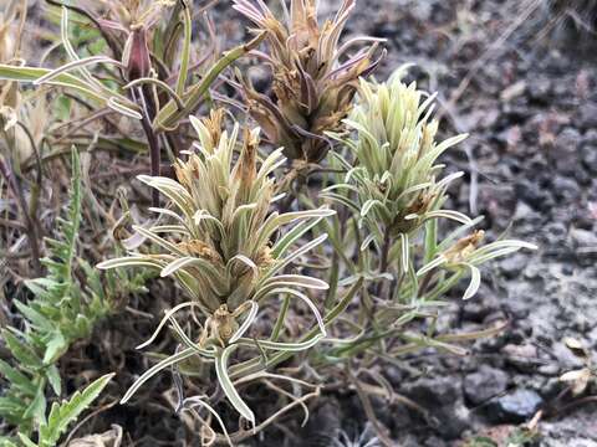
From this vantage point, how far off is the castilleja pallescens plant seen at 225,247? Answer: approx. 10.7 inches
From the image, estimate how long the pebble seen at 515,406 really is. Answer: approx. 0.6 inches
Longest side of the bud seen at 137,55 — how long? Answer: approx. 0.5 inches
Say which is nearer to the lens: the bud seen at 137,55 or the pebble seen at 515,406. Answer: the bud
The castilleja pallescens plant seen at 225,247 less wide than 1.3 inches? Answer: no
how wide the plant stem seen at 149,137 is? Answer: approx. 0.1 inches
